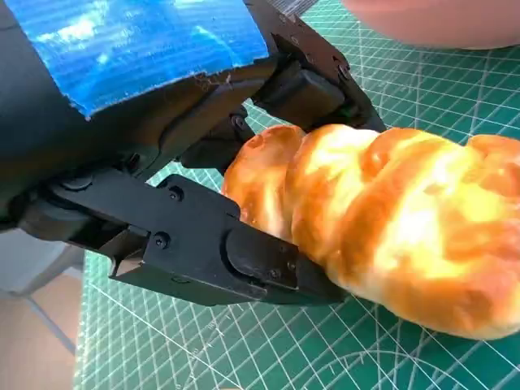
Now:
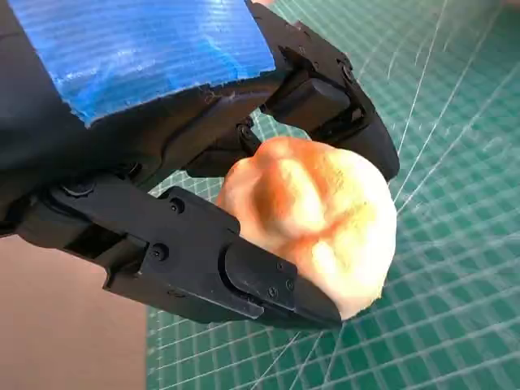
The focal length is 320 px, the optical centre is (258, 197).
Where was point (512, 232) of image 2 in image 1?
out of view
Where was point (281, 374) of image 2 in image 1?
out of view
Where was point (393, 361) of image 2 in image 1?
out of view
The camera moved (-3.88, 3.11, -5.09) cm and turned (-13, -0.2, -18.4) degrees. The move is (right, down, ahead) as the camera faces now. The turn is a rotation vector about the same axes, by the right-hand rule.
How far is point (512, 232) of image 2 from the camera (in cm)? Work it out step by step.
Match in image 1: out of view, so can't triangulate
Estimated depth ≈ 13.2 cm
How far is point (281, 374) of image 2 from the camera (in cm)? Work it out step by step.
Match in image 1: out of view, so can't triangulate
Estimated depth ≈ 13.4 cm
